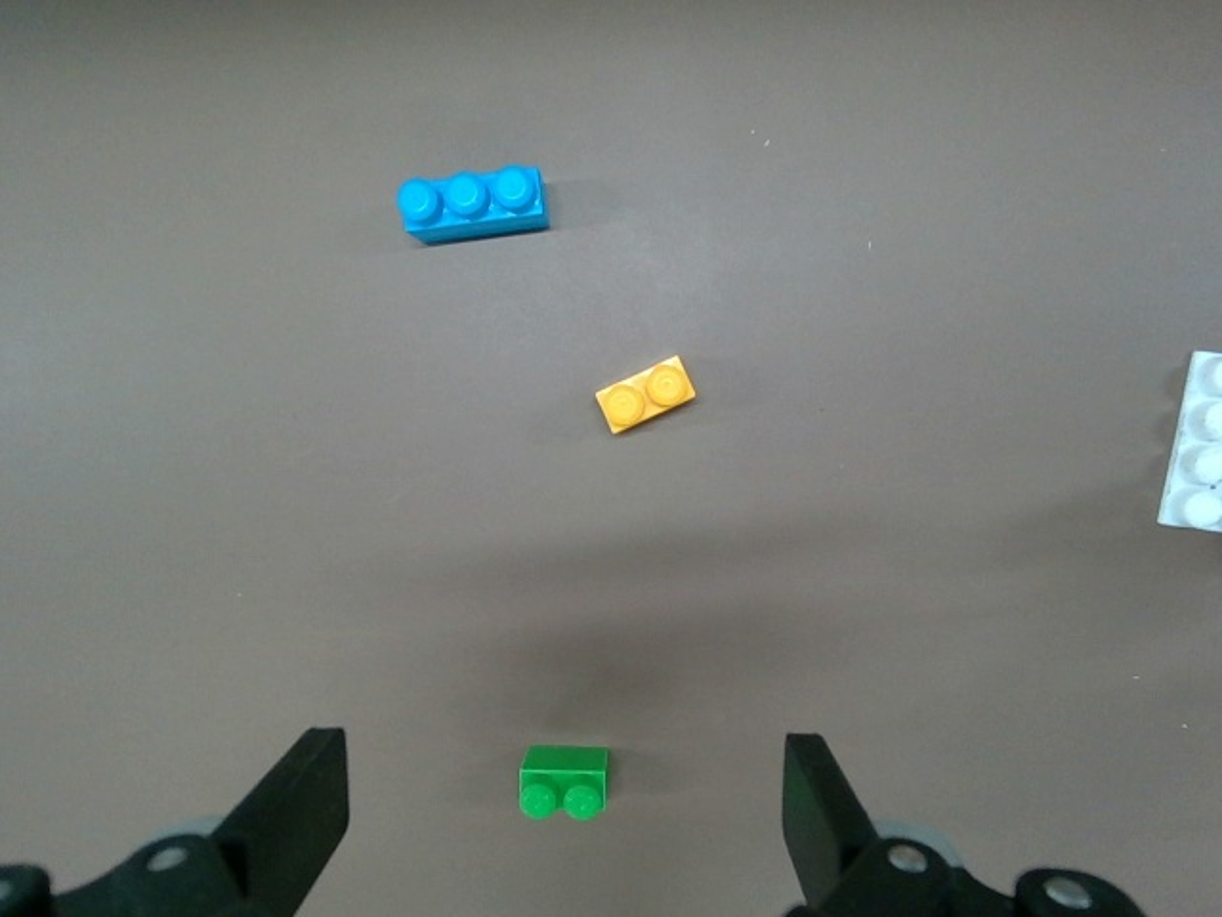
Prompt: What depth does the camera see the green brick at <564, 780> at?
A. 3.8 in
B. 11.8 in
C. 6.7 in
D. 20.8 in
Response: D

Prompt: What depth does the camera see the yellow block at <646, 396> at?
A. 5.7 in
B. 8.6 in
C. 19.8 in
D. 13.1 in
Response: C

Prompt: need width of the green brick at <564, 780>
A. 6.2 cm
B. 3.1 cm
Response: A

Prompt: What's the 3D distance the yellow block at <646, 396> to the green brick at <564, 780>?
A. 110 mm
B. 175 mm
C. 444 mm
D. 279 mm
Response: D

